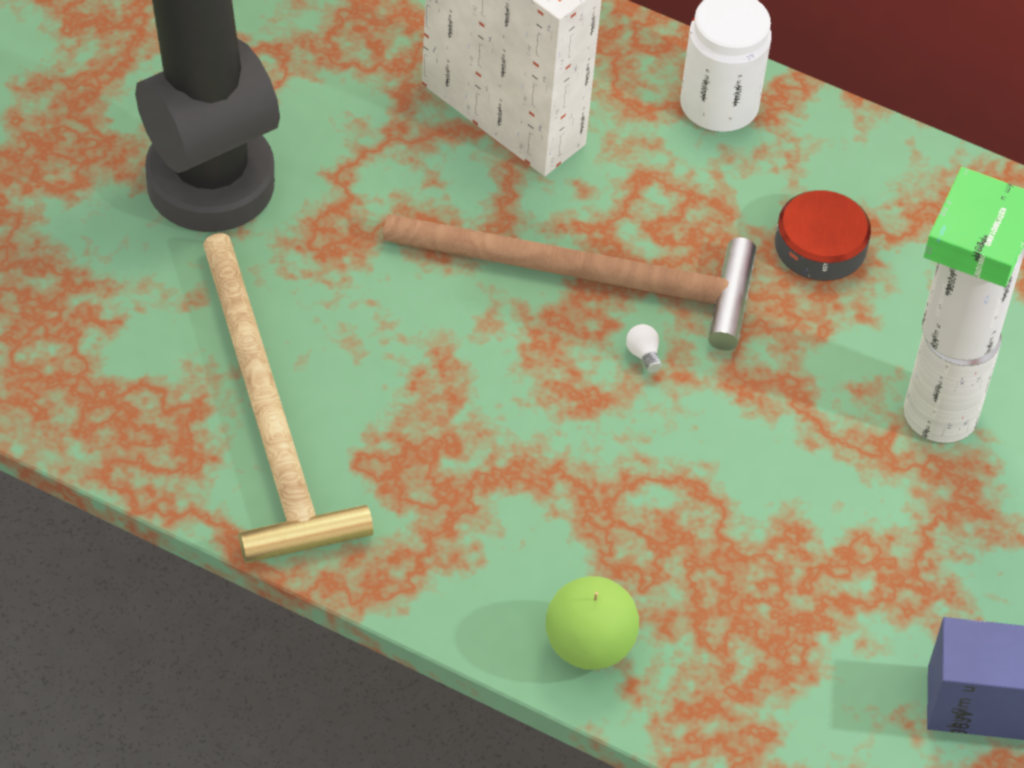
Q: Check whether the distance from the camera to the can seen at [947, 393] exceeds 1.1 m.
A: yep
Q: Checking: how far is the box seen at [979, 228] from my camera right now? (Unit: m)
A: 2.50 m
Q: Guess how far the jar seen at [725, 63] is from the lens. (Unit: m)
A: 2.83 m
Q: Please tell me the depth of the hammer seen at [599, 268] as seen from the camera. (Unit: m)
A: 2.78 m
